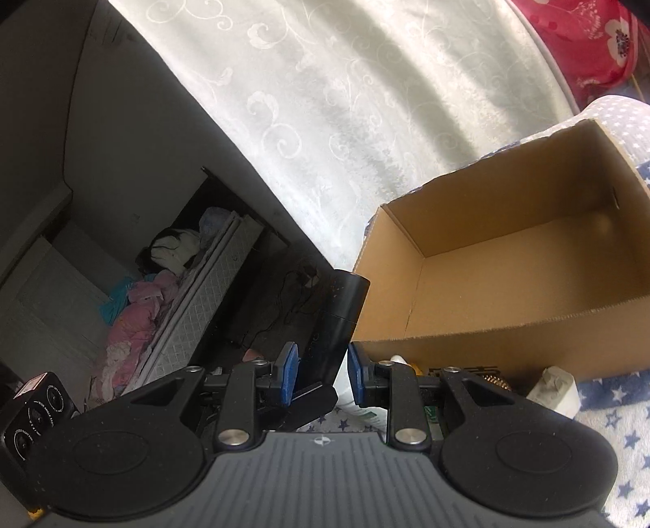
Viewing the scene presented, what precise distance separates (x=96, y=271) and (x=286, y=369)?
167.54 inches

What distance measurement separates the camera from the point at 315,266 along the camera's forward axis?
5.867 feet

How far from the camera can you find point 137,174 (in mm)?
2314

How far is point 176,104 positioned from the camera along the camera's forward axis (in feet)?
5.804

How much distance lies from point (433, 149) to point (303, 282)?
113.1 centimetres

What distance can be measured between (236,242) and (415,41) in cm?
177.6

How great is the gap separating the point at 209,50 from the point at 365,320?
531mm

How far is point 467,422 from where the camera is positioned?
2.27 inches

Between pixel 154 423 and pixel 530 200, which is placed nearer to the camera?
pixel 154 423

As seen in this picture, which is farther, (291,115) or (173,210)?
(173,210)

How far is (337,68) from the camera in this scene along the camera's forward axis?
0.544 metres

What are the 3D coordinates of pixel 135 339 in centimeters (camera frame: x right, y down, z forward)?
(-128.6, 43.8, 177.0)

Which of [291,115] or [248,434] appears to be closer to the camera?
[248,434]

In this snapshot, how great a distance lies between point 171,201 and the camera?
8.031 feet

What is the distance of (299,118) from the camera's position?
52.1 centimetres

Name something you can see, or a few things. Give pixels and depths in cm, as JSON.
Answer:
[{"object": "bottle", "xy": [337, 321], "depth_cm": 14.6}]

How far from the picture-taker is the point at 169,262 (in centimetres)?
225.1

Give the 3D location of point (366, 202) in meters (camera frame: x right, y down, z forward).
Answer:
(0.095, -0.159, 0.642)
